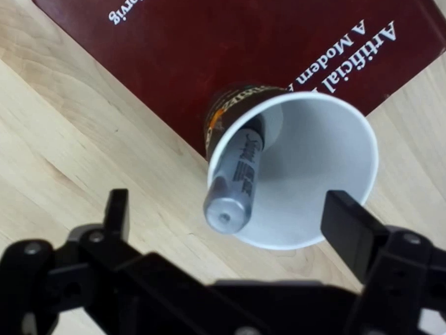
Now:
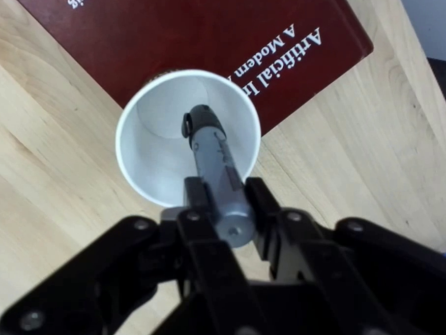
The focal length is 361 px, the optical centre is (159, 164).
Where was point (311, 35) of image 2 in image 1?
[384, 31]
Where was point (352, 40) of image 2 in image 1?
[432, 32]
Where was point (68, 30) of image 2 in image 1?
[110, 47]
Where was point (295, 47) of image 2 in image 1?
[365, 45]
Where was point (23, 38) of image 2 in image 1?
[57, 58]
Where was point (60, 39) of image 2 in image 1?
[101, 58]
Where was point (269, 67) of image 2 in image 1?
[336, 70]
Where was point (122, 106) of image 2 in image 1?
[171, 125]
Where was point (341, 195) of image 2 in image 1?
[409, 202]
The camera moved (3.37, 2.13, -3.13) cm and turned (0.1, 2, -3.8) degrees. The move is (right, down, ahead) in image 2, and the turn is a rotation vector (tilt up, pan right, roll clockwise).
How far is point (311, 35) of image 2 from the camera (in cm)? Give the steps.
Match in image 1: (384, 31)
Lens distortion: small
Without the rotation = (384, 31) rotated by (-0.1, -2, 3.8) degrees = (375, 49)
Disparity in x = 375 − 311 = 64 px
Pixels from centre = 375 − 159 = 216 px
Depth = (focal length × move right − pixels from centre × move ahead) ÷ disparity = (361 × 3.37 − 216 × (-3.13)) ÷ 64 = (1216.57 − (-676.08)) ÷ 64 = 1892.65 ÷ 64 = 29.6 cm
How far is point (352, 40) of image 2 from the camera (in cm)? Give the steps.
Match in image 1: (432, 32)
Lens distortion: small
Without the rotation = (432, 32) rotated by (-0.1, -2, 3.8) degrees = (420, 54)
Disparity in x = 420 − 352 = 68 px
Pixels from centre = 420 − 159 = 261 px
Depth = (focal length × move right − pixels from centre × move ahead) ÷ disparity = (361 × 3.37 − 261 × (-3.13)) ÷ 68 = (1216.57 − (-816.93)) ÷ 68 = 2033.5 ÷ 68 = 29.9 cm
